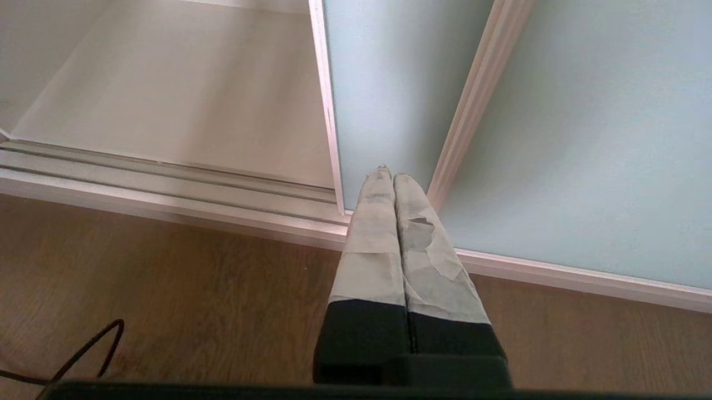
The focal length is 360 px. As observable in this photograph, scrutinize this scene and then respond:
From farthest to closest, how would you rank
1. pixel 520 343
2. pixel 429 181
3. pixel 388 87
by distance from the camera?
pixel 520 343, pixel 429 181, pixel 388 87

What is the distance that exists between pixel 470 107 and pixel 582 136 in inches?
4.67

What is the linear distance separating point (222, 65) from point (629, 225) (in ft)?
2.573

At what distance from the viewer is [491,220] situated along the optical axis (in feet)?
1.752

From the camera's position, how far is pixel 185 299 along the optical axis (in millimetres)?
631

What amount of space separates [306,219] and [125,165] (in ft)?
1.162

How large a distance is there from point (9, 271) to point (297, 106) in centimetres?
61.1

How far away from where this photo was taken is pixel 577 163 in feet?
1.281

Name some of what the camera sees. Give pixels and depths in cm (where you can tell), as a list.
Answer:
- door (584, 139): 35.5 cm
- black cable (84, 350)

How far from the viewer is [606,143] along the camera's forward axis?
0.354 metres

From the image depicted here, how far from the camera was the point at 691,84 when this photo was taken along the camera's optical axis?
0.917 feet

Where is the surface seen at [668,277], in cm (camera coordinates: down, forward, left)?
(12.6, 58.8, -51.2)

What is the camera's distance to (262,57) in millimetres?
768

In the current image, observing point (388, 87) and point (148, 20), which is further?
point (148, 20)

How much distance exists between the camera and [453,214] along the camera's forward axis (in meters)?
0.536

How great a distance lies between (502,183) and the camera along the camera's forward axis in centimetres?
44.6

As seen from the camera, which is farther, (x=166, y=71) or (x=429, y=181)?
(x=166, y=71)

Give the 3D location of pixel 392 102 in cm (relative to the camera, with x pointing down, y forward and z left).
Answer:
(-10.2, 36.8, -3.4)
